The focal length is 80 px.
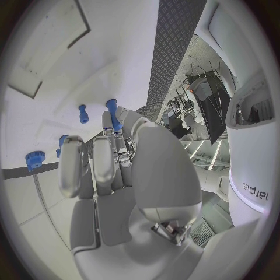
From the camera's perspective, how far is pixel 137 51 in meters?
0.07

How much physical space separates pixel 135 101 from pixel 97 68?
12.5 centimetres

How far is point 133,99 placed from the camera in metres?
0.17

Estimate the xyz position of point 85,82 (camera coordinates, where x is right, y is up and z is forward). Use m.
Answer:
(-0.059, 0.052, 0.068)

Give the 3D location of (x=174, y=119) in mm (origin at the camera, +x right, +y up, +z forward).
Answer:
(1126, 480, 2208)

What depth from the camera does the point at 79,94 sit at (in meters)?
0.08

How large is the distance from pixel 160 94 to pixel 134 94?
0.336ft

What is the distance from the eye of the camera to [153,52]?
8.2 centimetres

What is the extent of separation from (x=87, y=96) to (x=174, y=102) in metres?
2.13

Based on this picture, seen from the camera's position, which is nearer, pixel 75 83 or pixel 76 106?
pixel 75 83

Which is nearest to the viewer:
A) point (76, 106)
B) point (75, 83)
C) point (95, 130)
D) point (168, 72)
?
point (75, 83)

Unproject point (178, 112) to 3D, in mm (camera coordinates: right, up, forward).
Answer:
(1132, 594, 1911)

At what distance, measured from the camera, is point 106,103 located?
12.4cm

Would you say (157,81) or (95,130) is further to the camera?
(95,130)

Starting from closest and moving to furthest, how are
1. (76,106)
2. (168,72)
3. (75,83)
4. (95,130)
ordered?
(75,83), (76,106), (168,72), (95,130)

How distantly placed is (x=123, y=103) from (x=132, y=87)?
4.0 centimetres

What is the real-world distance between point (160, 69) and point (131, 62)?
0.218 ft

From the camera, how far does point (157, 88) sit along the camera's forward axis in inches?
6.98

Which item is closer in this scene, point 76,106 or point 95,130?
point 76,106

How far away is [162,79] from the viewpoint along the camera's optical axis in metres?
0.15

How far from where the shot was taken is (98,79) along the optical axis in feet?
0.25

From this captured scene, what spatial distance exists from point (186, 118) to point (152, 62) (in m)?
2.09

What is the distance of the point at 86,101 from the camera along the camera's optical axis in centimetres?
9.3
